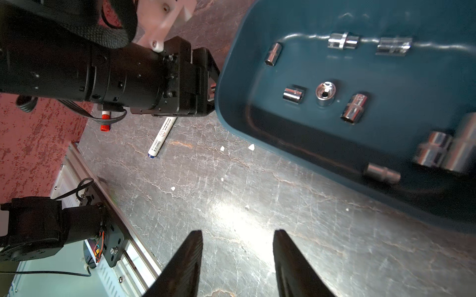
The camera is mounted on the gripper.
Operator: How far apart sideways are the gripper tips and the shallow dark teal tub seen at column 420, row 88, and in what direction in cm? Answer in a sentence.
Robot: The lateral offset of the shallow dark teal tub from the gripper fingertips is 17.8 cm right.
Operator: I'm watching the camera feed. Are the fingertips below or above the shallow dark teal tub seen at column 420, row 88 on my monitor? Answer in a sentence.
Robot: The fingertips appear below the shallow dark teal tub seen at column 420, row 88 in the image.
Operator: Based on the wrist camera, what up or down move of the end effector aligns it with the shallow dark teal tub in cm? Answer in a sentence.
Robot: The gripper-frame vertical offset from the gripper line to the shallow dark teal tub comes out to 6.3 cm up.
